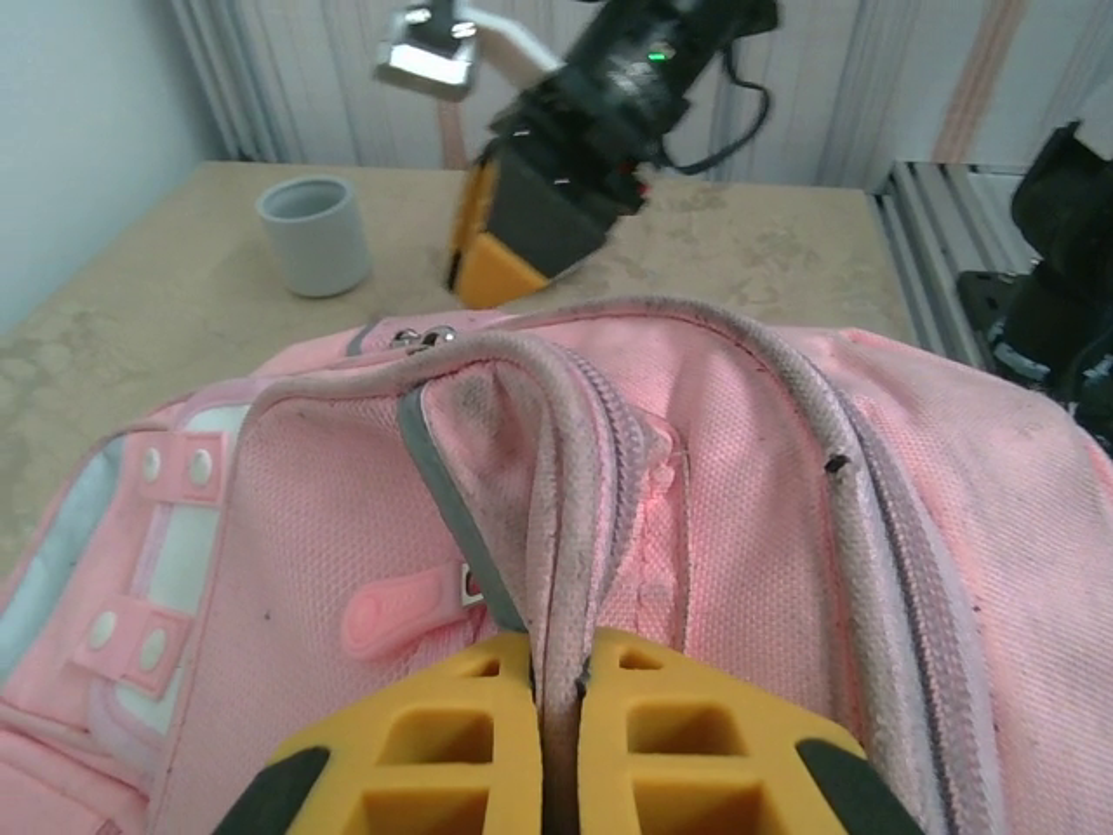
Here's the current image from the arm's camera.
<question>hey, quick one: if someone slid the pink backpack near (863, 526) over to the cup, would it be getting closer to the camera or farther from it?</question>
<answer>Farther</answer>
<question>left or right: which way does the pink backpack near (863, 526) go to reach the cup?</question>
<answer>Left</answer>
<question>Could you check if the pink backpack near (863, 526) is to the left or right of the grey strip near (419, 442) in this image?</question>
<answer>Right</answer>
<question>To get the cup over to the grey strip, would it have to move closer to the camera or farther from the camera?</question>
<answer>Closer</answer>
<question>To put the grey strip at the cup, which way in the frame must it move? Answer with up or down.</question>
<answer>Up</answer>
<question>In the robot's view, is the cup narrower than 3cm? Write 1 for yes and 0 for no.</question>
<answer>0</answer>
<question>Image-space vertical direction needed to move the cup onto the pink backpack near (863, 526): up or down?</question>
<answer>Down</answer>
